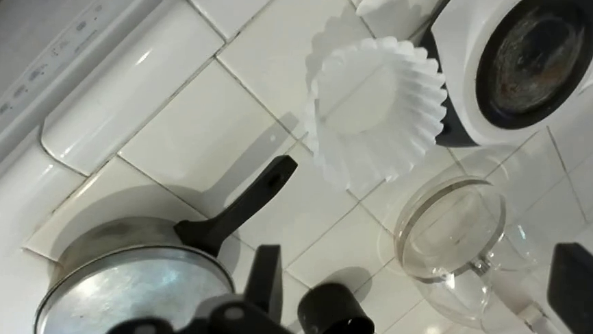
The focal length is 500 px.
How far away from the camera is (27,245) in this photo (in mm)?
421

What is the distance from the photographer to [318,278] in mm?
570

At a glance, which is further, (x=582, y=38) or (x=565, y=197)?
(x=565, y=197)

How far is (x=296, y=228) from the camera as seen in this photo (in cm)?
51.8

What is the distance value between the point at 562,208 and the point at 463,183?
240 millimetres

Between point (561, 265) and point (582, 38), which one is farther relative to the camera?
point (582, 38)

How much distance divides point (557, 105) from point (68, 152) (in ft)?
1.478

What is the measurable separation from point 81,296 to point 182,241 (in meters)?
0.085

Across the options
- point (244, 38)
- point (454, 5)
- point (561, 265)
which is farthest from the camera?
point (454, 5)

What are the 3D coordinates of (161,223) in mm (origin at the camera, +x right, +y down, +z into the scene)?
(-116, 50, 438)

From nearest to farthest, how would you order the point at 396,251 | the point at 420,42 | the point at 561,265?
the point at 561,265
the point at 420,42
the point at 396,251

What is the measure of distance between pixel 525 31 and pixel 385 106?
136 mm

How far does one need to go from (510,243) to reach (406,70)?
246 mm

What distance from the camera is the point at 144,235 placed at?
40.7 centimetres

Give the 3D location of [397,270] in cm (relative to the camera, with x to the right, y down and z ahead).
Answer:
(12.7, 13.0, 61.8)

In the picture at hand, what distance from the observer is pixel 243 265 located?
1.703 ft

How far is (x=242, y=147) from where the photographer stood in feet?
1.470

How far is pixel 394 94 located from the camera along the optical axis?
476 mm

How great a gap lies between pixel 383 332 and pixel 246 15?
474mm

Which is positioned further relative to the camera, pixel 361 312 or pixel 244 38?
pixel 361 312

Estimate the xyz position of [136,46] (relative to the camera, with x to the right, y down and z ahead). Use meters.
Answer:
(-0.117, -0.088, 0.385)

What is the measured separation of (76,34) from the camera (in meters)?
0.500

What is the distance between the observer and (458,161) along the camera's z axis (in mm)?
562
